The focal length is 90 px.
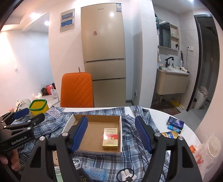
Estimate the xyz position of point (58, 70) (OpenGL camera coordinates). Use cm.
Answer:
(-110.4, 49.8, -148.1)

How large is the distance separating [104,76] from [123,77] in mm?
240

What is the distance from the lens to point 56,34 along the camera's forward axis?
112.5 centimetres

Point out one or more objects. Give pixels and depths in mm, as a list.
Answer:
- red-and-gold pack [111, 138]: 294 mm

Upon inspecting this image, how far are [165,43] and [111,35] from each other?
3.887ft

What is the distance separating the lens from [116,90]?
3.797 feet

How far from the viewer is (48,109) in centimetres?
44.7

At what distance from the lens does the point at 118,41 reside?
875mm

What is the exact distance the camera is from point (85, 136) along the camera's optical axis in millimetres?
328

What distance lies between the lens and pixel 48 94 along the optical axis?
7.803 feet

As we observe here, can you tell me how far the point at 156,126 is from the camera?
1.147 feet

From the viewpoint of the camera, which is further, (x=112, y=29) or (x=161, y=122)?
(x=112, y=29)

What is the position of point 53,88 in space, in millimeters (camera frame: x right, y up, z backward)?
(-1940, 212, -2414)

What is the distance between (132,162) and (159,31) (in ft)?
6.29

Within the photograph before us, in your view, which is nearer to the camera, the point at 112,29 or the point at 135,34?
the point at 112,29

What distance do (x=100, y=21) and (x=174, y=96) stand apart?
2.28 metres

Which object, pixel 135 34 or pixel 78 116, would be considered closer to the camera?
pixel 78 116

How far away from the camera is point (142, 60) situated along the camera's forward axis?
105.0 centimetres
